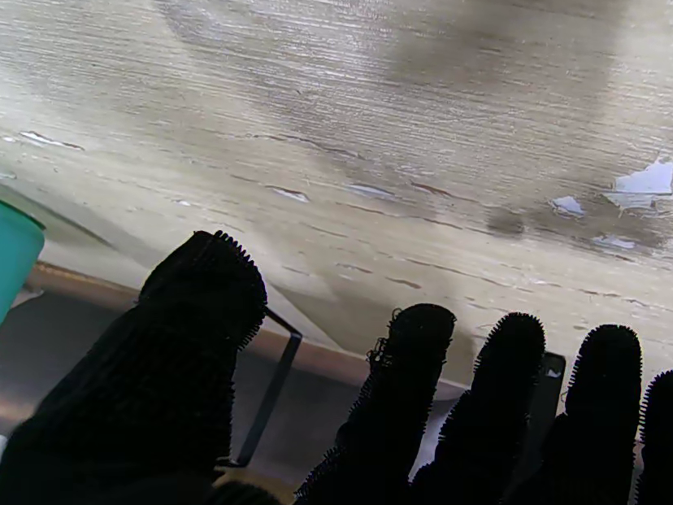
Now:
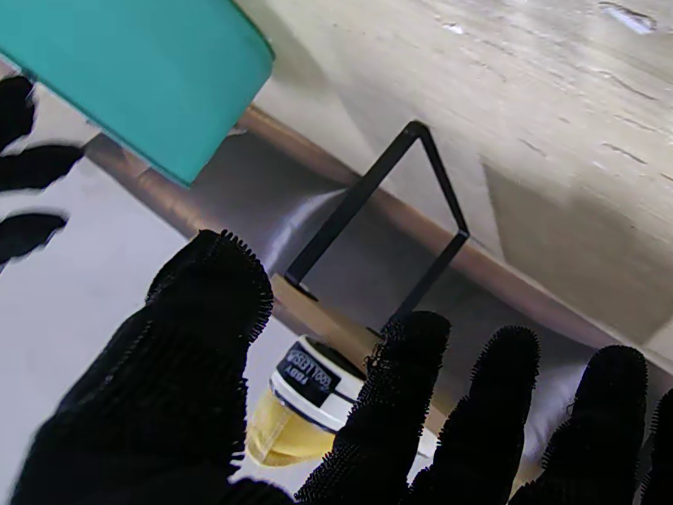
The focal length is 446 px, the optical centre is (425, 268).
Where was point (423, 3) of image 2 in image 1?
[147, 188]
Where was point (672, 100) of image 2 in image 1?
[357, 236]
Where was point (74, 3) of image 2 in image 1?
out of view
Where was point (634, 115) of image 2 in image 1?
[340, 245]
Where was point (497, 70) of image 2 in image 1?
[233, 225]
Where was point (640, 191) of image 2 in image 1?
[383, 288]
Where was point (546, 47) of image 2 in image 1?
[254, 211]
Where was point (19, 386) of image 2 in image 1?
out of view
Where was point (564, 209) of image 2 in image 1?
[350, 306]
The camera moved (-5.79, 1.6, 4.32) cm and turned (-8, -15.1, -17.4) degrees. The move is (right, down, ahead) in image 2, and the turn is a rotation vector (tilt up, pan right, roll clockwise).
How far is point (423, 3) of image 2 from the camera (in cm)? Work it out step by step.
In image 1: (147, 188)
Lens distortion: small
Corrected for the turn = (147, 188) rotated by (8, 15.1, 17.4) degrees = (322, 76)
Parallax in x = 322 − 423 = -101 px
Pixels from centre = 322 − 425 = -103 px
Depth = (focal length × move right − pixels from centre × move ahead) / parallax = (446 × (-5.79) − (-103) × 4.32) / (-101) = (-2582.34 − (-444.96)) / (-101) = -2137.38 / (-101) = 21.2 cm
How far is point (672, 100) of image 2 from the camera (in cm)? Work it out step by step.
In image 1: (357, 236)
Lens distortion: small
Corrected for the turn = (357, 236) rotated by (8, 15.1, 17.4) degrees = (496, 172)
Parallax in x = 496 − 672 = -176 px
Pixels from centre = 496 − 425 = 71 px
Depth = (focal length × move right − pixels from centre × move ahead) / parallax = (446 × (-5.79) − 71 × 4.32) / (-176) = (-2582.34 − 306.72) / (-176) = -2889.06 / (-176) = 16.4 cm
